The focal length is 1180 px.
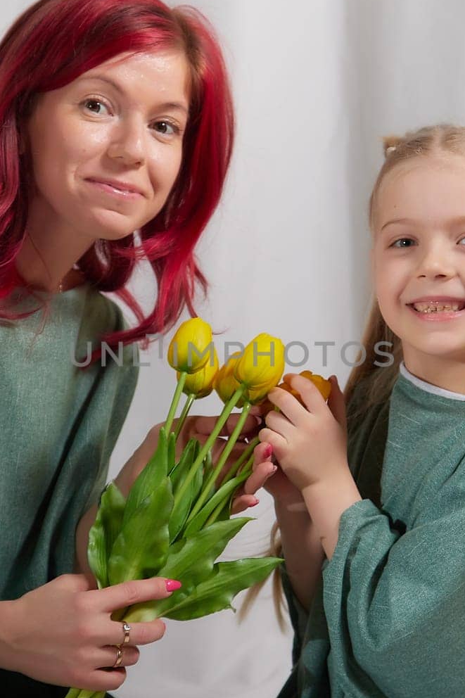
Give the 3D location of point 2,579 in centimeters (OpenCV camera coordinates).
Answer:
(-26, 26, 132)

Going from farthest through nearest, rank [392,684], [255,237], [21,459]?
[255,237], [21,459], [392,684]

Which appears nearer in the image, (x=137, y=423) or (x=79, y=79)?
(x=79, y=79)

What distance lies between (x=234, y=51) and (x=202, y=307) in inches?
13.3

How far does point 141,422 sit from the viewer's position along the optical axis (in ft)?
5.53

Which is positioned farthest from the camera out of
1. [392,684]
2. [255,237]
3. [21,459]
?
[255,237]

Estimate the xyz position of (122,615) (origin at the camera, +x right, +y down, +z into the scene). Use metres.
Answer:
(-0.10, 0.24, 1.07)

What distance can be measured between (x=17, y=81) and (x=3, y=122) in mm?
45

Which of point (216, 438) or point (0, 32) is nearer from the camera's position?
point (216, 438)

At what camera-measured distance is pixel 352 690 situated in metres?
1.10

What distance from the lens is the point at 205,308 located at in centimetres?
160

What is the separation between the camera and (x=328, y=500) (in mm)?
1136

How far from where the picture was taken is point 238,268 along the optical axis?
1.59m

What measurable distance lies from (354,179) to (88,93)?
46cm

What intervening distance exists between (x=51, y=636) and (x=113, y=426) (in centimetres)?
41

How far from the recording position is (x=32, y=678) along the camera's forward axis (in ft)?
4.17

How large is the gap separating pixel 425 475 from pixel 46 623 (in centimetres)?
38

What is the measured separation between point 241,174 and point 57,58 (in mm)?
422

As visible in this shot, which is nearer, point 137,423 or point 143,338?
point 143,338

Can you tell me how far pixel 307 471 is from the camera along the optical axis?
114 cm

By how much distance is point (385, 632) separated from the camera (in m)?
1.05

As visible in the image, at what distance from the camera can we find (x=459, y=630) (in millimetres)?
1056

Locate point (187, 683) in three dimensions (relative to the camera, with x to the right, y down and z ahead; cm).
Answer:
(-6, 48, 170)
